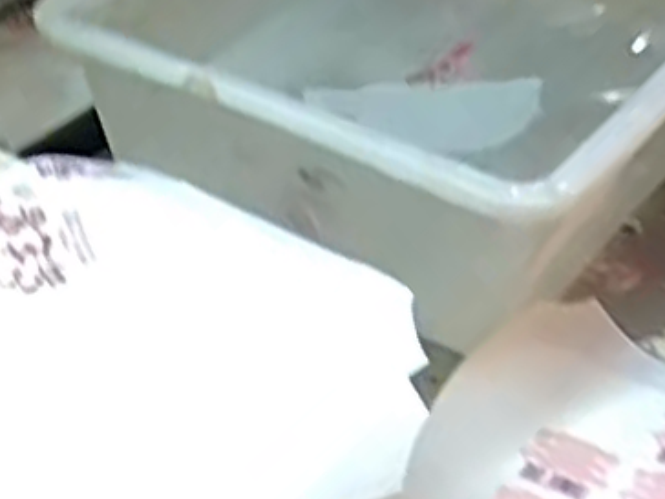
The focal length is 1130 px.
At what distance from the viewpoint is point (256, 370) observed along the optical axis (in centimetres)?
48.8

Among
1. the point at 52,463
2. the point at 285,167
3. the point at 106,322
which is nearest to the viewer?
the point at 52,463

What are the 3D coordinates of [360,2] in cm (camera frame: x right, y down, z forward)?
(2.0, -17.8, 83.7)

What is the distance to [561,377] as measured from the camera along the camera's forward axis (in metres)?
0.634

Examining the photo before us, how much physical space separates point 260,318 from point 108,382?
7.5cm

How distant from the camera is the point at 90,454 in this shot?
17.54 inches

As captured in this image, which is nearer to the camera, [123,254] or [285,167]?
[123,254]

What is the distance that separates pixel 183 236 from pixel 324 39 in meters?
0.326

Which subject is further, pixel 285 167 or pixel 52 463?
pixel 285 167

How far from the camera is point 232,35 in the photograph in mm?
843

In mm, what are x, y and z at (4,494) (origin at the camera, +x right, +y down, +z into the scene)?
(-127, 94, 428)

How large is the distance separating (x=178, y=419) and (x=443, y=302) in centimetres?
22.3

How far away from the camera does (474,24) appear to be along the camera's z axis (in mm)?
814

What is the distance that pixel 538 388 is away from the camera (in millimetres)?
628

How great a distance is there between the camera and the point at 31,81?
3.130ft

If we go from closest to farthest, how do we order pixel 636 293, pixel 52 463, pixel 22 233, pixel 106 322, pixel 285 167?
pixel 52 463 < pixel 106 322 < pixel 22 233 < pixel 285 167 < pixel 636 293

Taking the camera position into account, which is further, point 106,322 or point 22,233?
point 22,233

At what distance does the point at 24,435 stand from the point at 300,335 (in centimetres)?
12.7

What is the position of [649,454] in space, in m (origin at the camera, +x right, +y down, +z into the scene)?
(0.165, 0.107, 0.593)

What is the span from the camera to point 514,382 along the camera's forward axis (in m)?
0.629

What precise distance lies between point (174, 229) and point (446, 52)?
0.301 meters

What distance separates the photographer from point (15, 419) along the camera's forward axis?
45.8 centimetres

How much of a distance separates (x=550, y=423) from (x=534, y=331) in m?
0.060
